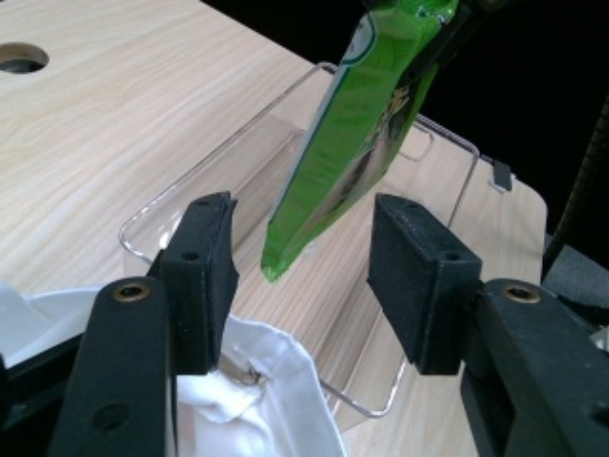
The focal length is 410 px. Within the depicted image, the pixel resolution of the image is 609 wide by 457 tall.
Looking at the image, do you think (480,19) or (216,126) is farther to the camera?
(216,126)

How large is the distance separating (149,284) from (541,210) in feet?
1.621

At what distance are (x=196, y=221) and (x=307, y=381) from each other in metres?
0.097

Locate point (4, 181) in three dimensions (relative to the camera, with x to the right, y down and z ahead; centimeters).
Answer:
(-21.6, -3.4, 28.1)

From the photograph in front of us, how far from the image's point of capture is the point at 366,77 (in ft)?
0.447

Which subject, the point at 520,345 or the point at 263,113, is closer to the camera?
the point at 520,345

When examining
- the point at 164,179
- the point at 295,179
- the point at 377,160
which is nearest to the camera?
the point at 295,179

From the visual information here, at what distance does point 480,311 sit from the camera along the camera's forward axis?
0.077m

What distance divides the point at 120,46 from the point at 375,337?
38.1cm

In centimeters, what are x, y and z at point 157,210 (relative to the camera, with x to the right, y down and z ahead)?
(-11.3, -1.4, 31.0)

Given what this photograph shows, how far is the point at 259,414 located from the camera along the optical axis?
0.586 feet

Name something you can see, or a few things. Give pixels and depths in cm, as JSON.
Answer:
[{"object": "packet", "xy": [358, 122], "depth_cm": 14.5}, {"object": "tray", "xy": [158, 204], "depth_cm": 31.4}]

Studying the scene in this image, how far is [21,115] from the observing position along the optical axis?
1.059 ft

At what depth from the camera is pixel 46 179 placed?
294mm

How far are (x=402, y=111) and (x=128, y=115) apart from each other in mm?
267

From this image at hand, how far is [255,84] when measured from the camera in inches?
17.78

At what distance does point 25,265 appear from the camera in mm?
252

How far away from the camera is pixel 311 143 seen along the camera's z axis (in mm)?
152
